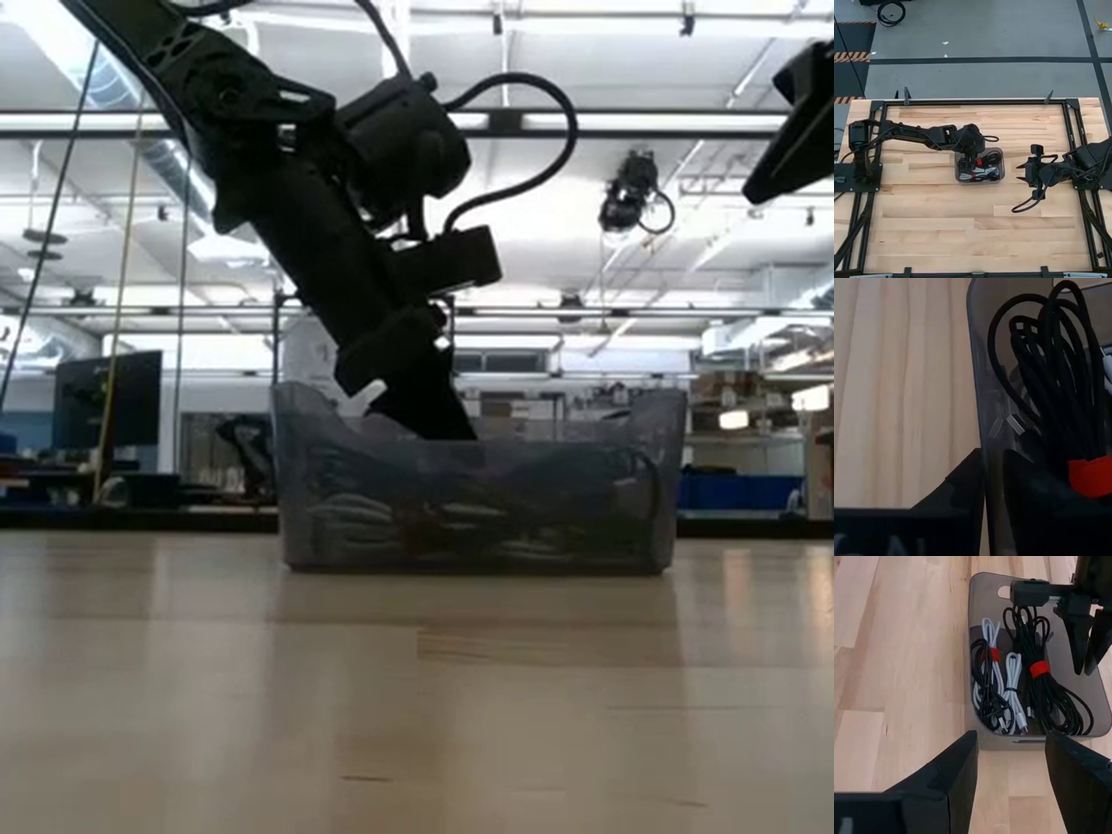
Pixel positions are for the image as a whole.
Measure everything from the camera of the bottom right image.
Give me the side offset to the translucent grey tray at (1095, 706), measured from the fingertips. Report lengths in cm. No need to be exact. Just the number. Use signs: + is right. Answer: +10
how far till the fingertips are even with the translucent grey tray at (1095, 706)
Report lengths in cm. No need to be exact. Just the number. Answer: 15
